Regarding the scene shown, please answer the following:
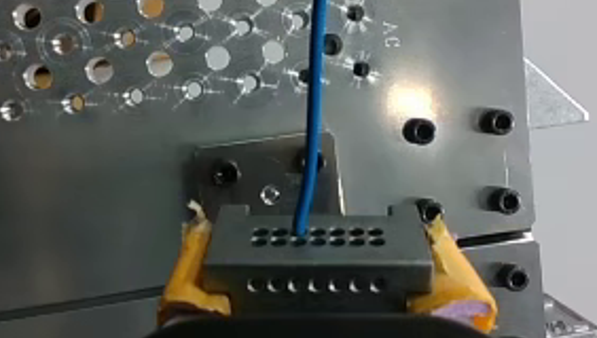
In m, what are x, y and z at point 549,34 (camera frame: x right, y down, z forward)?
(0.102, -0.055, 0.258)

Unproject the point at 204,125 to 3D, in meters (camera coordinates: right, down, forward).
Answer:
(-0.033, -0.015, 0.224)

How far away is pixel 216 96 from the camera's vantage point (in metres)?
0.224

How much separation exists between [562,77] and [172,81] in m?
0.158

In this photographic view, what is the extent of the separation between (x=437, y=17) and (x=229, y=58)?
77 millimetres

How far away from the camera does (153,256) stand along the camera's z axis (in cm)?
22.8

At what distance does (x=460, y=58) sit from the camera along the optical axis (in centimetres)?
23.3

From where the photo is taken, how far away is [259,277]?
115 millimetres

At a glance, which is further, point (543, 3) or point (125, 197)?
point (543, 3)

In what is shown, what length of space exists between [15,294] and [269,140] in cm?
10.3

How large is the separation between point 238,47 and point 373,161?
64mm

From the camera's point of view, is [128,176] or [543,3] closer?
[128,176]

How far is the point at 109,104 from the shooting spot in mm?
219

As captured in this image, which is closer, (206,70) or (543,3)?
(206,70)

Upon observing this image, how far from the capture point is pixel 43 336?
227mm

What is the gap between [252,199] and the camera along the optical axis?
0.225 metres

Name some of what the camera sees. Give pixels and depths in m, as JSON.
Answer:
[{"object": "connector", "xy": [318, 256], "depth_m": 0.116}]

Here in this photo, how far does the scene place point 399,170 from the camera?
0.772 feet
